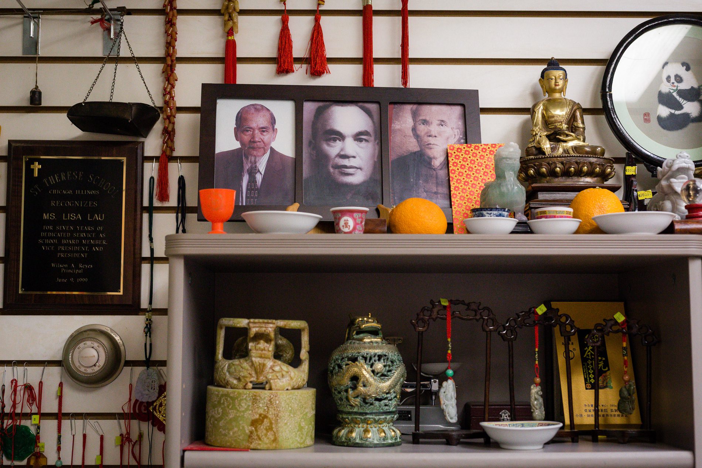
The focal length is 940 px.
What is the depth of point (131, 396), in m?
1.47
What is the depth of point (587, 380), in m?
1.39
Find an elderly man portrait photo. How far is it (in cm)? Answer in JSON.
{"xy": [342, 154], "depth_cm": 148.8}
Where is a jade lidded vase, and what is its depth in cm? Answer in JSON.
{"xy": [366, 386], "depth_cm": 129.1}
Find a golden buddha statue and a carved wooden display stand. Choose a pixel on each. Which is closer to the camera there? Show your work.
Golden buddha statue: at (561, 138), depth ≈ 145.6 cm
Carved wooden display stand: at (422, 328), depth ≈ 132.0 cm
Compare the depths: 132.0 < 145.6
Answer: carved wooden display stand
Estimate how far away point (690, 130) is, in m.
1.52
